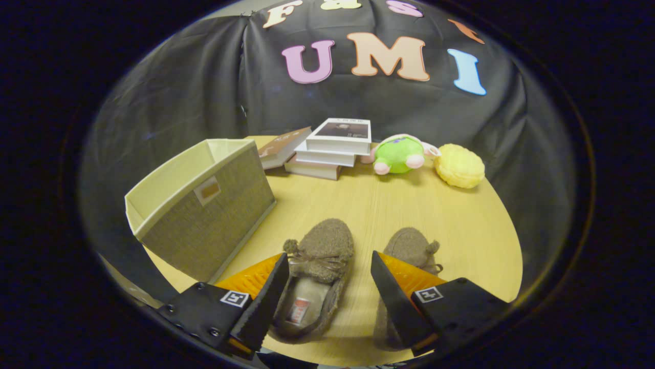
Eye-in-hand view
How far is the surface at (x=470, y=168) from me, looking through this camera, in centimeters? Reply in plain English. From the lens, the surface at (x=470, y=168) is about 34.9 cm away.
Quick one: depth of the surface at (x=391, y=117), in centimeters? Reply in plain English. The camera is separated from the surface at (x=391, y=117) by 68.9 cm.
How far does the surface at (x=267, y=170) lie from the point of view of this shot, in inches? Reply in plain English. The surface at (x=267, y=170) lies at roughly 19.7 in from the camera.
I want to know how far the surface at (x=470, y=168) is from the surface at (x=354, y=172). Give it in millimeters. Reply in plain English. The direct distance between the surface at (x=470, y=168) and the surface at (x=354, y=172) works out to 346 mm.
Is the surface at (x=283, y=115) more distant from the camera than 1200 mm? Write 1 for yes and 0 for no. 0
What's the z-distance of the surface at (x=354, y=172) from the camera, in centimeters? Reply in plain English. In this image, the depth of the surface at (x=354, y=172) is roughly 47.5 cm.
